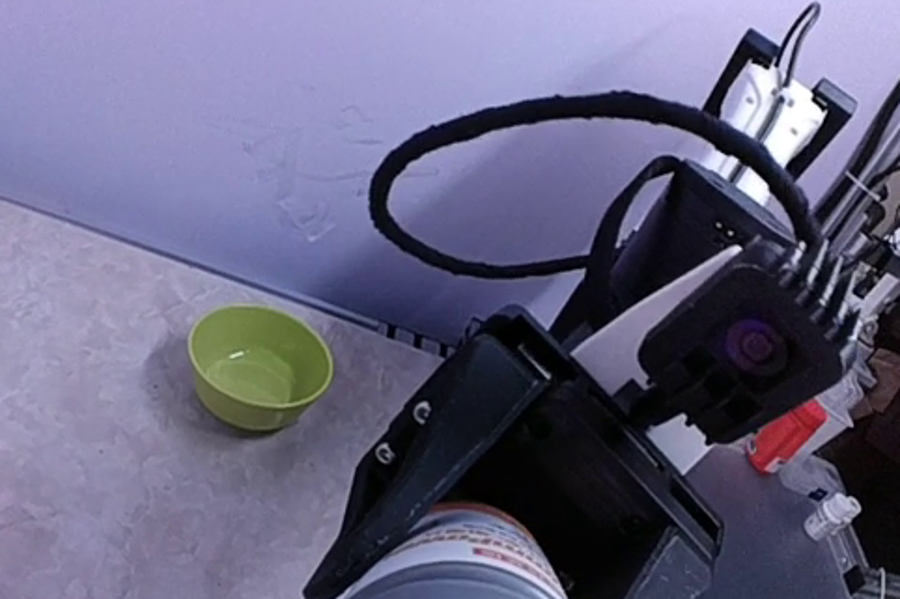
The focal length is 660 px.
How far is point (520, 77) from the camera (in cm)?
56.0
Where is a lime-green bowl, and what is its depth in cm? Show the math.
Position in the image: (262, 364)
Edges: (193, 368), (333, 368)
Size in pixels = 333 - 193 = 140 px
Physical size ≈ 10.9 cm
Distance = focal length * physical size / size in pixels = 660 * 10.9 / 140 = 51.4 cm
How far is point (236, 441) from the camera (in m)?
0.48
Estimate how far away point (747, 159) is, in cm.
13.8
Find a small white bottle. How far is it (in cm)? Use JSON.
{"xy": [835, 514], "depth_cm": 70.1}
